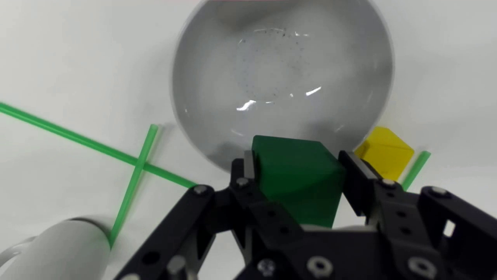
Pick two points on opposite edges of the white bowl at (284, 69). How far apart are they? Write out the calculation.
Physical size ≈ 15.9 cm
Opposite edges: (172, 86), (390, 83)
Apparent size = √((390 − 172)² + (86 − 83)²) = 218 px
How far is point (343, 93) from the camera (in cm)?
24.4
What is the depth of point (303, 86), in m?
0.264
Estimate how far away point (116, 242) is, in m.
0.361
